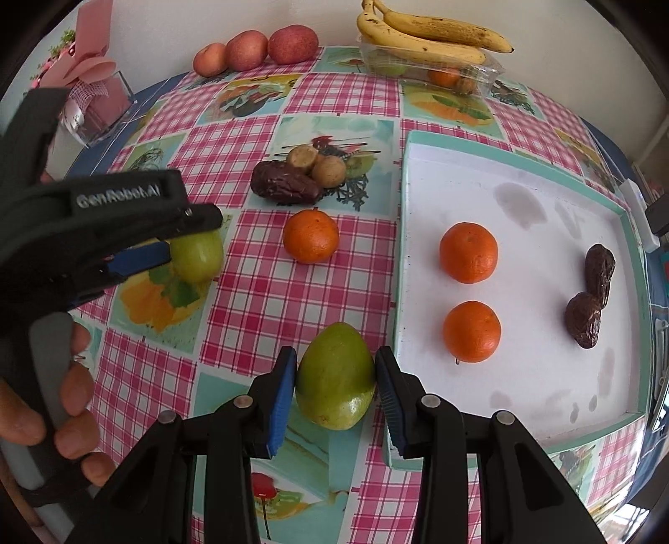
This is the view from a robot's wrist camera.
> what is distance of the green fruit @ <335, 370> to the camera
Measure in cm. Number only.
10.7
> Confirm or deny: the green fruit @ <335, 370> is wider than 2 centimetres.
Yes
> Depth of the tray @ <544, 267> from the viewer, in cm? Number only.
15.7
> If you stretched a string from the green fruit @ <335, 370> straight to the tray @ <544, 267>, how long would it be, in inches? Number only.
7.3
